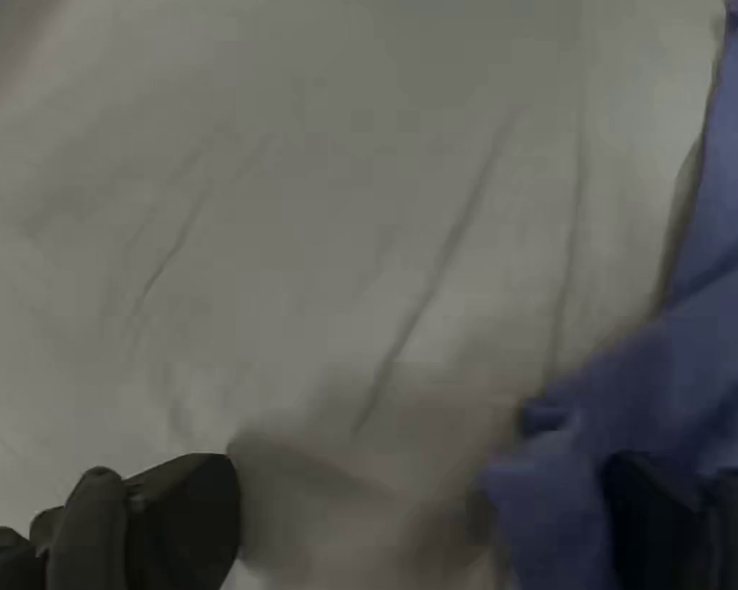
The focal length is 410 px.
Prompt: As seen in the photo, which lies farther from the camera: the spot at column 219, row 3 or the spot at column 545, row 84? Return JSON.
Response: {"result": "spot at column 219, row 3"}

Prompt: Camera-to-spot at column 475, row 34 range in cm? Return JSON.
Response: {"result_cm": 12}

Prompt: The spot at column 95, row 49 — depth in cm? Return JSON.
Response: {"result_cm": 14}

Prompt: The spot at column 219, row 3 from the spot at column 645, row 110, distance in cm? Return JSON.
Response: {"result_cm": 18}

